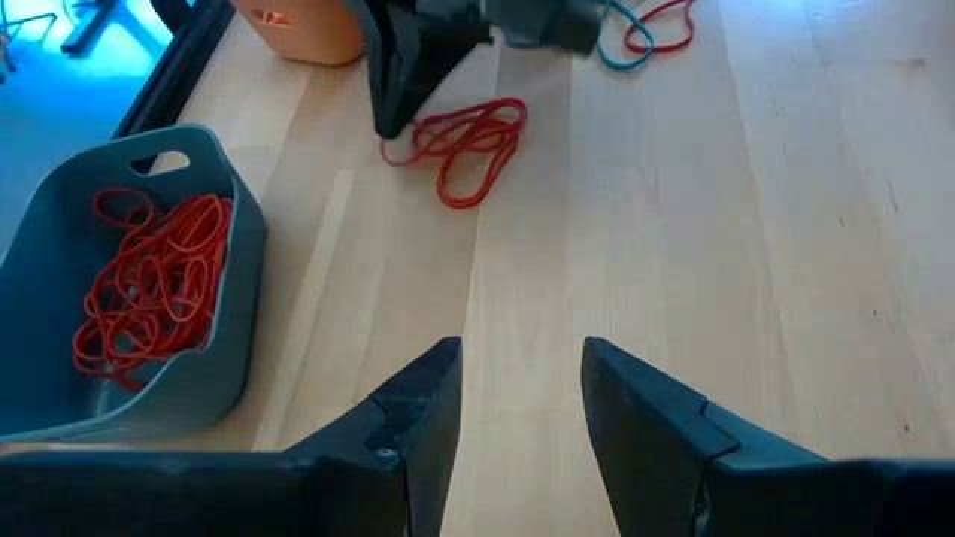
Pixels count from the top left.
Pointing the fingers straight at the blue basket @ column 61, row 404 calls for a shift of 21.5 centimetres to the left and 8.4 centimetres down.
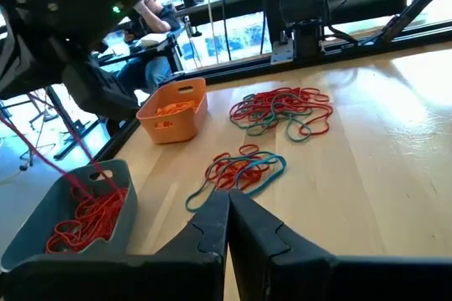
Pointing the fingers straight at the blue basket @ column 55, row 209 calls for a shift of 19.5 centimetres to the left and 12.5 centimetres down.
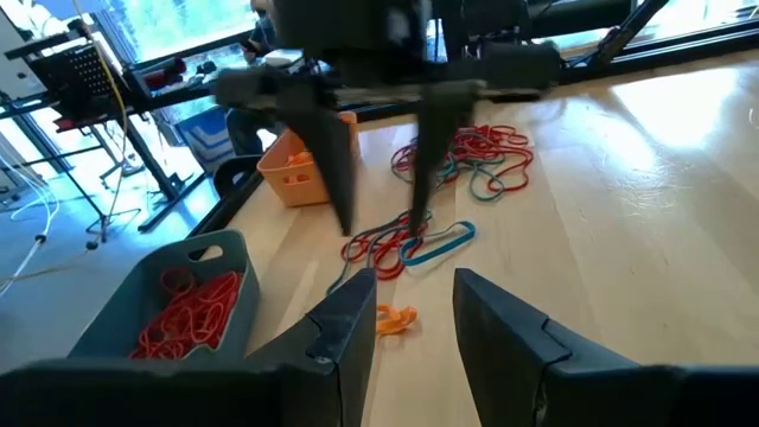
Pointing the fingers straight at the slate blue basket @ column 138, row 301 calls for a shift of 21.8 centimetres to the left and 12.2 centimetres down.
